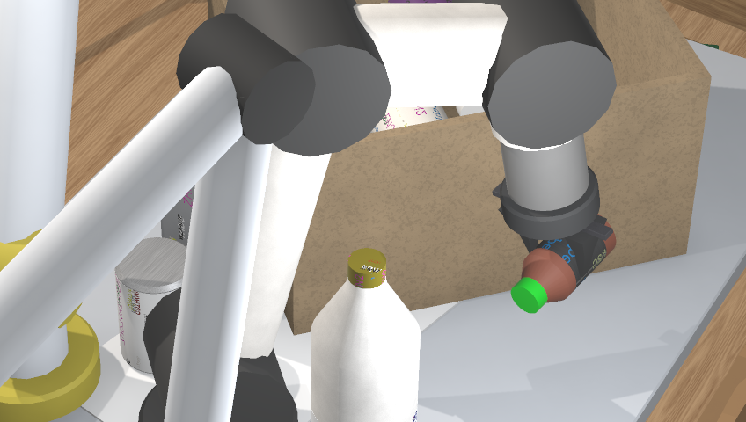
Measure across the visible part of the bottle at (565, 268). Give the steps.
Real span ~ 4.9 cm
Edges: (540, 243), (580, 283)
Apparent span = sqrt((580 - 540)**2 + (283 - 243)**2) = 57 px
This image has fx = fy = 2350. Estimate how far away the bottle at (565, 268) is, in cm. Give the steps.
Distance = focal length * real span / apparent span = 2350 * 4.9 / 57 = 202.0 cm
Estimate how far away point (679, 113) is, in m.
2.170
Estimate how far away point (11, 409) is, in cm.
208.9
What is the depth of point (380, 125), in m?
2.213
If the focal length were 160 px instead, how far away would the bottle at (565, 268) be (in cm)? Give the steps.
Distance = focal length * real span / apparent span = 160 * 4.9 / 57 = 13.8 cm
